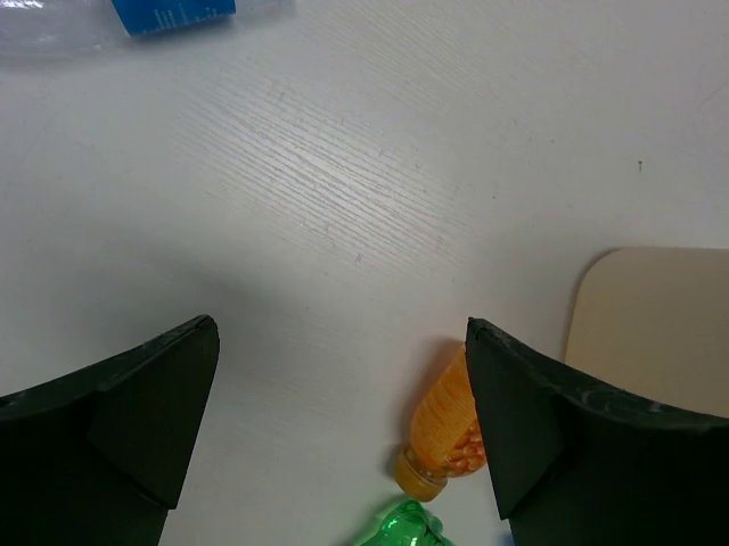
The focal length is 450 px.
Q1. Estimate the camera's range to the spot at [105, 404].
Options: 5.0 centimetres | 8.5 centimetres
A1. 8.5 centimetres

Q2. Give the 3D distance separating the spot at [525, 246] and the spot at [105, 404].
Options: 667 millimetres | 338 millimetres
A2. 338 millimetres

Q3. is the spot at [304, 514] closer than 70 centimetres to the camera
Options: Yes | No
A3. Yes

